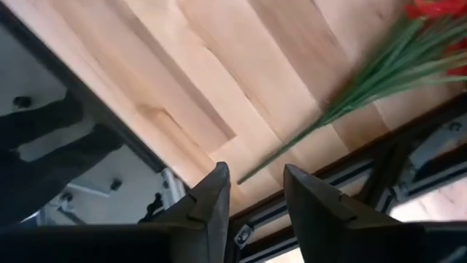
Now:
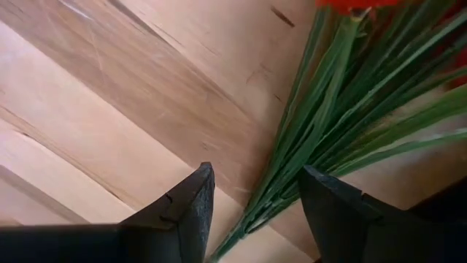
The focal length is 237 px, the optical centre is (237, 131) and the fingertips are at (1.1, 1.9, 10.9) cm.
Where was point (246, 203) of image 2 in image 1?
[324, 109]
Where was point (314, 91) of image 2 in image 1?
[388, 49]
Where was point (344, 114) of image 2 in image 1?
[399, 63]
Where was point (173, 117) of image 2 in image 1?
[306, 53]
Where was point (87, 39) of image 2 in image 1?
out of view
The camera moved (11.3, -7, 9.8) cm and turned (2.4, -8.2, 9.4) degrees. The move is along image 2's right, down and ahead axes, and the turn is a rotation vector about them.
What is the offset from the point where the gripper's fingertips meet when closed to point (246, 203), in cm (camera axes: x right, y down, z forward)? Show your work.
In image 1: (324, 109)
Lens distortion: small
With the camera's turn undone = (324, 109) rotated by (-2.4, 8.2, -9.4) degrees = (360, 100)
Disparity in x = 360 − 246 = 114 px
Pixels from centre = 360 − 237 = 123 px
Depth = (focal length × move right − pixels from centre × move ahead) / disparity = (237 × 11.3 − 123 × 9.8) / 114 = (2678.1 − 1205.4) / 114 = 1472.7 / 114 = 12.9 cm
Right of the camera = (x − centre x) × depth / focal length = (246 − 237) × 12.9 / 237 = 0.5 cm
Down from the camera = (y − centre y) × depth / focal length = (203 − 131) × 12.9 / 237 = 3.9 cm
From the fingertips = (right, down, depth) − fingertips = (0.5, 3.9, 12.9) − (1.1, 1.9, 10.9) = (-0.6, 2.0, 2.0) cm
Between the fingers? no
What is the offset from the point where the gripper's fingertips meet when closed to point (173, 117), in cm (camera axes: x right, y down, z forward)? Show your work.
In image 1: (306, 53)
Lens distortion: small
With the camera's turn undone = (306, 53) rotated by (-2.4, 8.2, -9.4) degrees = (329, 47)
Disparity in x = 329 − 173 = 156 px
Pixels from centre = 329 − 237 = 92 px
Depth = (focal length × move right − pixels from centre × move ahead) / disparity = (237 × 11.3 − 92 × 9.8) / 156 = (2678.1 − 901.6) / 156 = 1776.5 / 156 = 11.4 cm
Right of the camera = (x − centre x) × depth / focal length = (173 − 237) × 11.4 / 237 = -3.1 cm
Down from the camera = (y − centre y) × depth / focal length = (117 − 131) × 11.4 / 237 = -0.7 cm
From the fingertips = (right, down, depth) − fingertips = (-3.1, -0.7, 11.4) − (1.1, 1.9, 10.9) = (-4.2, -2.6, 0.5) cm
Between the fingers? no
